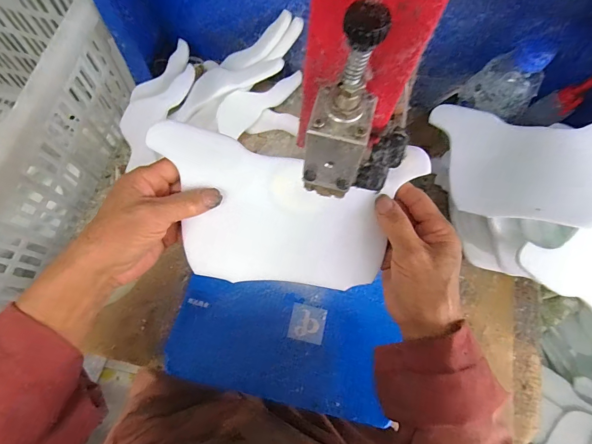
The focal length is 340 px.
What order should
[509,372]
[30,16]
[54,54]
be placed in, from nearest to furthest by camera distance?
[54,54] → [509,372] → [30,16]

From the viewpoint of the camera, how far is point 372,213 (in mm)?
313

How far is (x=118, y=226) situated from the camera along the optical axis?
0.837 ft

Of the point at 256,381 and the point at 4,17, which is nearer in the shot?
the point at 256,381

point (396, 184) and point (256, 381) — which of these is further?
point (256, 381)

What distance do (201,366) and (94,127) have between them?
41.2 centimetres

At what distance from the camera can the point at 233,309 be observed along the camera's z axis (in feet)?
1.493

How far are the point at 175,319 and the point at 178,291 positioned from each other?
0.122ft

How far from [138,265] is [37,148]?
0.265 meters

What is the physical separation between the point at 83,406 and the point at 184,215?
0.183 m

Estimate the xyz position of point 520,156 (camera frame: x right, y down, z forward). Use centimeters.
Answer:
(27.0, -7.9, 41.0)

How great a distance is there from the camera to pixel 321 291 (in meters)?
0.462

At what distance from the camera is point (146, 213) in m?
0.262

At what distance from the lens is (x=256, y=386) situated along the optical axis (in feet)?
1.398

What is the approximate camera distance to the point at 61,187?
49.6 cm

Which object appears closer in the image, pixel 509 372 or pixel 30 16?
pixel 509 372

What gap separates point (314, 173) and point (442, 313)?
155 mm

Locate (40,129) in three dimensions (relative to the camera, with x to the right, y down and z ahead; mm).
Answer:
(-311, -112, 402)

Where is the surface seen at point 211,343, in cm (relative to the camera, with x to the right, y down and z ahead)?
(-11.2, 16.1, 44.1)

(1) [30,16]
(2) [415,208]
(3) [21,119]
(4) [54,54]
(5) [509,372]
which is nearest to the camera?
(2) [415,208]

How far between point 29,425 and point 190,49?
1.786 feet

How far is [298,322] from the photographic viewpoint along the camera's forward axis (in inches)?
17.71

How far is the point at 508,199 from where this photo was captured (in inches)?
16.06
